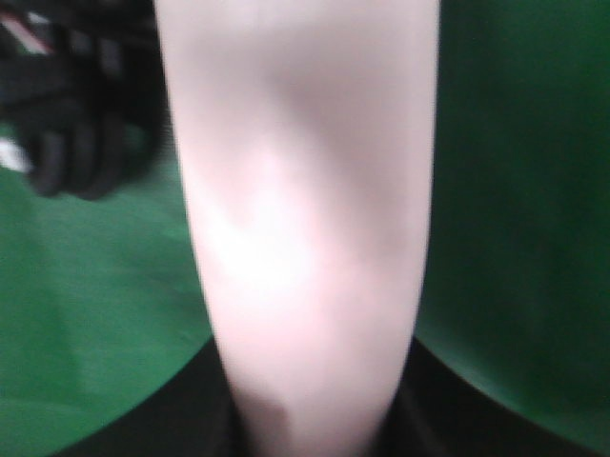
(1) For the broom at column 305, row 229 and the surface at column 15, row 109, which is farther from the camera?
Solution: The surface at column 15, row 109.
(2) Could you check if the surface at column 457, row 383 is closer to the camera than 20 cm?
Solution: Yes.
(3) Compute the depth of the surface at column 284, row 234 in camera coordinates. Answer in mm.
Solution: 74 mm.
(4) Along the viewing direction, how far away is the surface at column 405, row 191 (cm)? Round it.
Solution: 8 cm.
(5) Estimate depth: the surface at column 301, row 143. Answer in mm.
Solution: 70 mm.
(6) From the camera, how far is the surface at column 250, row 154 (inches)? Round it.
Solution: 3 in.
